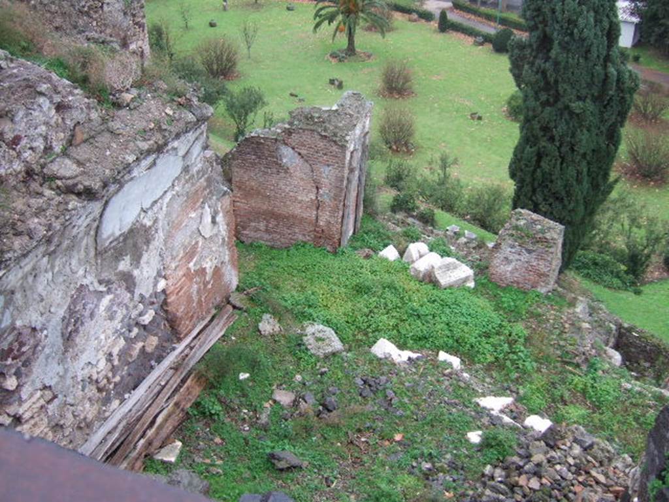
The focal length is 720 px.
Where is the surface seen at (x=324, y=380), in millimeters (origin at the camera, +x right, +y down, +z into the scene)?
(-102, 1308, 7273)

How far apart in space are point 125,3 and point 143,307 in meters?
3.10

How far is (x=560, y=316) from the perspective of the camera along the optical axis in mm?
9531

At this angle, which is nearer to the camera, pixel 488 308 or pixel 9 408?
pixel 9 408

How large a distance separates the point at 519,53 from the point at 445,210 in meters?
3.58

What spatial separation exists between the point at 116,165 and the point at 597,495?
15.9ft

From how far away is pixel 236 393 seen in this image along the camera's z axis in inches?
269

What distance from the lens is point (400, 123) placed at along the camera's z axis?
17688mm

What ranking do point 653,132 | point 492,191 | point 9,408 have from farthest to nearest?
1. point 653,132
2. point 492,191
3. point 9,408

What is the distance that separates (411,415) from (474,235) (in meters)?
5.89

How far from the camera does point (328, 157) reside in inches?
375

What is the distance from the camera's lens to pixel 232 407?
667cm

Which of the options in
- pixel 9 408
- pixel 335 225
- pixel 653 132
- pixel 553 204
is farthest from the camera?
pixel 653 132

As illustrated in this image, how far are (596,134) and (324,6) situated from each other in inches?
570

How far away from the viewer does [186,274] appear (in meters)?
6.49

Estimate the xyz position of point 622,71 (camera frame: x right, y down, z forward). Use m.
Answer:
(4.52, -2.82, 11.35)

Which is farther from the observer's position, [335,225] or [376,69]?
[376,69]

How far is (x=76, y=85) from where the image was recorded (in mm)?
5207

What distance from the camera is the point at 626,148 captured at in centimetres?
1889

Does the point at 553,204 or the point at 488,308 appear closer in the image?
the point at 488,308

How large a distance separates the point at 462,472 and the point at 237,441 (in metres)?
2.02

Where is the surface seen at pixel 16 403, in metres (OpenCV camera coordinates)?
(-2.05, 0.98, 4.65)

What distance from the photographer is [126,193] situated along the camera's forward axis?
17.0 ft
